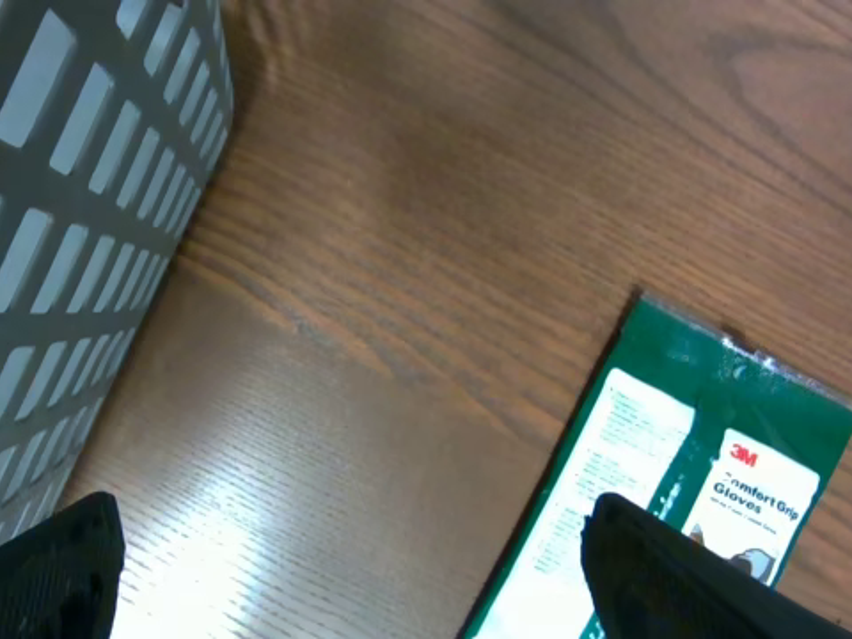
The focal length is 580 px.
Prompt: Lateral offset direction of the grey basket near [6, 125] relative to the TCP: left or right?
Response: left

Prompt: How far ahead of your fingertips is the grey basket, counting only the way the gripper faces?
Response: 0.043 meters

